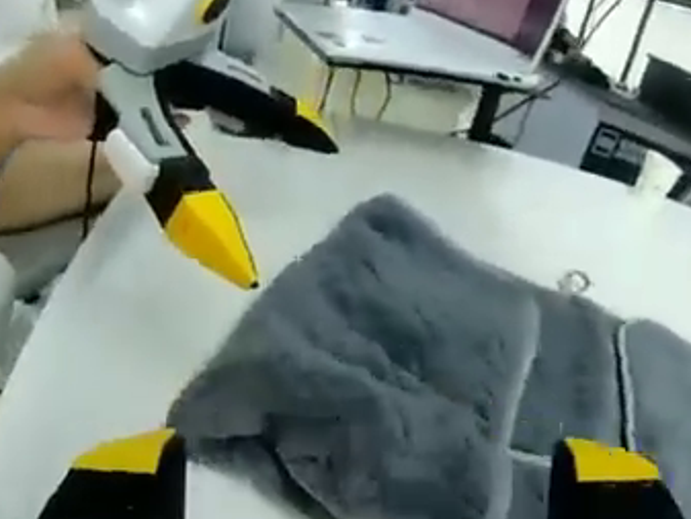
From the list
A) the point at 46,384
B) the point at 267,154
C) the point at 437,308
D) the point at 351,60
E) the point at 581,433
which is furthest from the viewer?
the point at 267,154

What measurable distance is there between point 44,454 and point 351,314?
0.188m

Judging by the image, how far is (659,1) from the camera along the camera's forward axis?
2.785m

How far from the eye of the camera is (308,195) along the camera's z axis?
1.257 feet

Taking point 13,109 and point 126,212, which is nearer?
point 13,109

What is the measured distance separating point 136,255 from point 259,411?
0.536 ft

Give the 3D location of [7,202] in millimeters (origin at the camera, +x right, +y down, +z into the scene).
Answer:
(-554, -88, 548)

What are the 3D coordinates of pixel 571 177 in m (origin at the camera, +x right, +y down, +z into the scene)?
(0.352, -0.126, 0.605)

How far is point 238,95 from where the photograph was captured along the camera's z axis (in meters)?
0.268

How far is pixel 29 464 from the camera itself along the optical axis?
14.5 centimetres

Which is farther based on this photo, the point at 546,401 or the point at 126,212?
the point at 126,212

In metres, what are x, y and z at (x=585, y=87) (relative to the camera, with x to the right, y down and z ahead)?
(1.307, -0.931, 1.974)

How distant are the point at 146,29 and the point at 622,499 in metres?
0.245

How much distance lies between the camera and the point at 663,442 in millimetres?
203

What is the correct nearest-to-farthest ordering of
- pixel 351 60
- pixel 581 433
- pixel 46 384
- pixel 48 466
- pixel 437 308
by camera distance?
pixel 48 466 < pixel 46 384 < pixel 581 433 < pixel 437 308 < pixel 351 60

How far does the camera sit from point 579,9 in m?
3.997

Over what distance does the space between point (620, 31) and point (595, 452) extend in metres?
4.909

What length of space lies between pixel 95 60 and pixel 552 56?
2971mm

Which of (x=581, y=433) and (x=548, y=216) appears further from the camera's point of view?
(x=548, y=216)

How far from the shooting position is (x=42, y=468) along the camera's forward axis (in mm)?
146

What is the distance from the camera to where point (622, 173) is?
1.951 meters

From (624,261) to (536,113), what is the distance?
2106mm

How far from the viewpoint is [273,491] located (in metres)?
0.173
